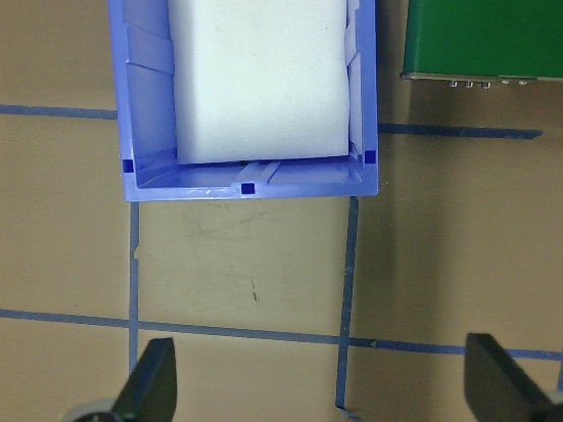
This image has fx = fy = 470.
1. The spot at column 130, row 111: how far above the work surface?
13.7 centimetres
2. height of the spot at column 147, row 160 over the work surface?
11.1 centimetres
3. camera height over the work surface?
50.1 centimetres
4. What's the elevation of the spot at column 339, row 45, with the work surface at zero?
3.4 centimetres
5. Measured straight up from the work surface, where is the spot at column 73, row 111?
0.0 centimetres
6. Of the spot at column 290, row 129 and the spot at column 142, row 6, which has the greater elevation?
the spot at column 142, row 6
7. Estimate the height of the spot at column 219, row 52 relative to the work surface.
3.5 centimetres
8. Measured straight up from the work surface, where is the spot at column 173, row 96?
3.8 centimetres
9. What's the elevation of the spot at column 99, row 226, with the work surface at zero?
0.0 centimetres
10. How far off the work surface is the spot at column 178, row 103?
3.6 centimetres
